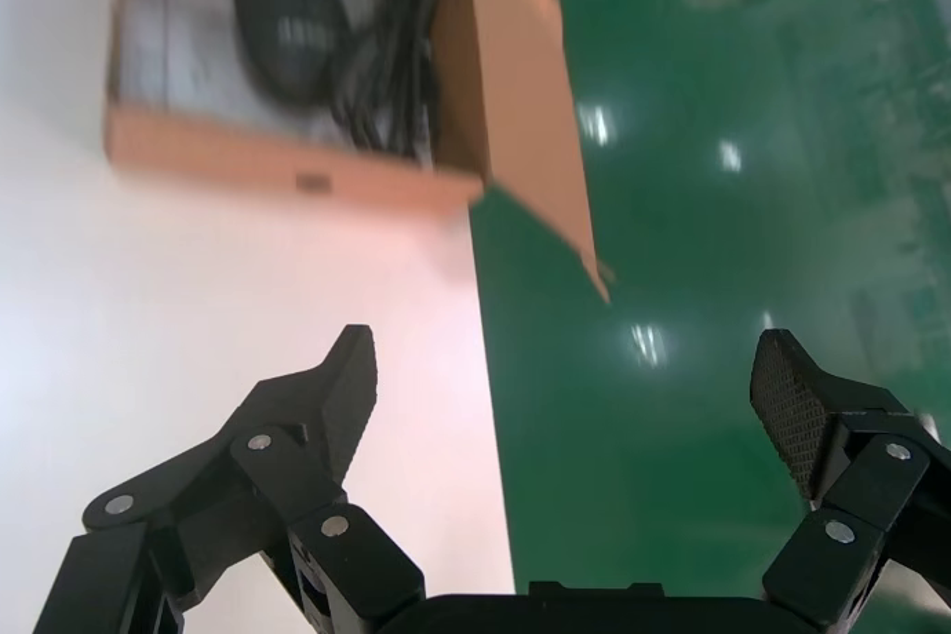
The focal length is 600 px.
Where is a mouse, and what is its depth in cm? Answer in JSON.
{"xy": [290, 10], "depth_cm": 33.4}
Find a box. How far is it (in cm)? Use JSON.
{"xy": [193, 123], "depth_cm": 25.2}
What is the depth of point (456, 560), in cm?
32.6
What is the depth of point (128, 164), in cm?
27.6
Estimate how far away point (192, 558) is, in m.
0.092
